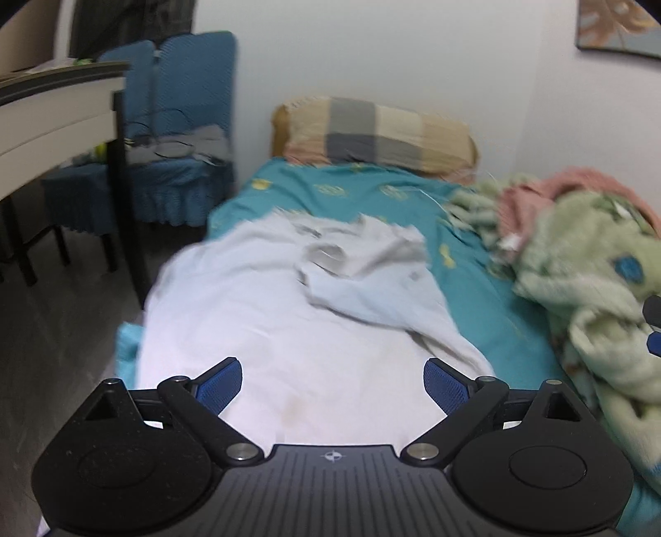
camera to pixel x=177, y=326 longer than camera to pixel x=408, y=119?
no

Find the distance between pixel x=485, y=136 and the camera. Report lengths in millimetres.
approx. 1110mm

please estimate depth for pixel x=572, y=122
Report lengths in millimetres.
approx. 757mm

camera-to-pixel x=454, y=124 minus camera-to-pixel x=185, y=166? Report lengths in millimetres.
approx. 175mm

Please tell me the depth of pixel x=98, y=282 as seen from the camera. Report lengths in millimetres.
approx. 920mm

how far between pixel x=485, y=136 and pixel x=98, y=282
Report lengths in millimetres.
approx. 1695mm

